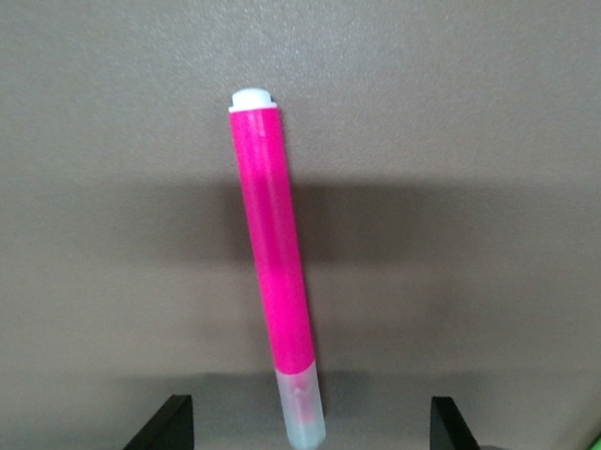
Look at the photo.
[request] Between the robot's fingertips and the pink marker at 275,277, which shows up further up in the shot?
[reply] The pink marker at 275,277
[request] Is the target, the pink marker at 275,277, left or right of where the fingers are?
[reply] Left
